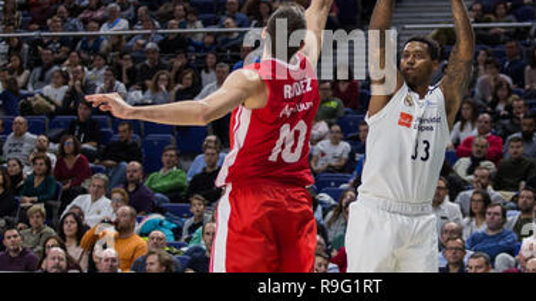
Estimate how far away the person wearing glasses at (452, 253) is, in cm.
875.8
